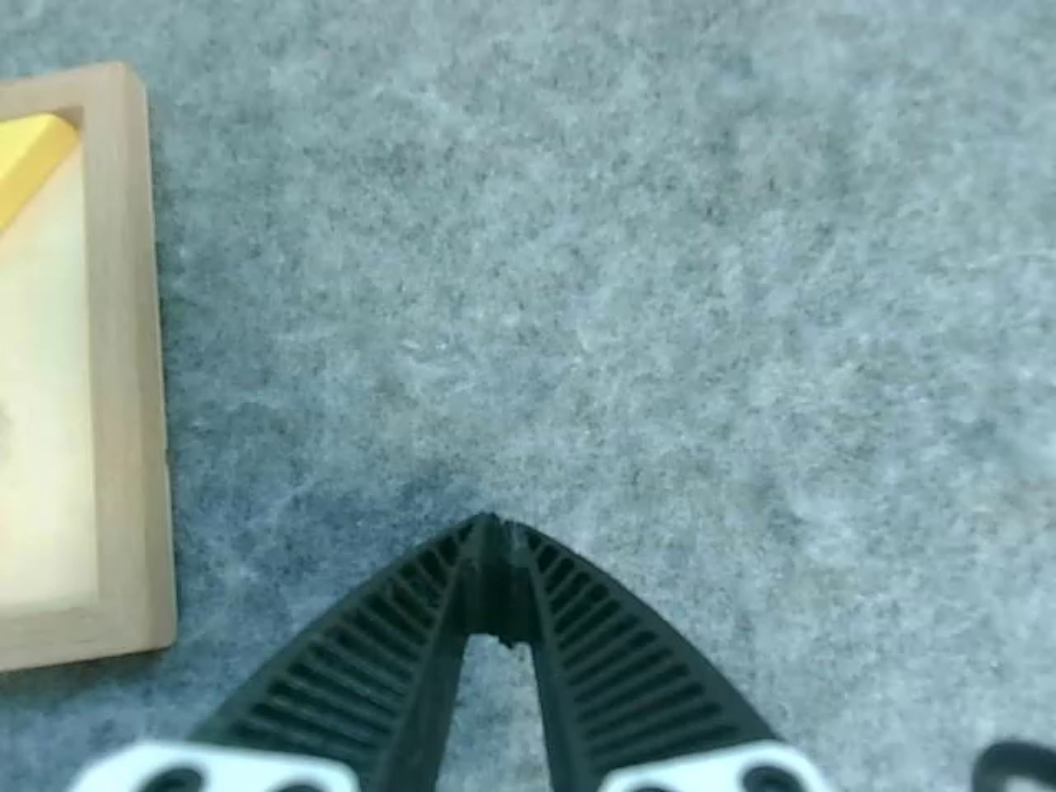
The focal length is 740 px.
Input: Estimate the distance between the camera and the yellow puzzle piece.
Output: 154 mm
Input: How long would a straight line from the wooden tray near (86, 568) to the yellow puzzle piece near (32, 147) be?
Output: 87 mm
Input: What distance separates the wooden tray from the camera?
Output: 144 mm
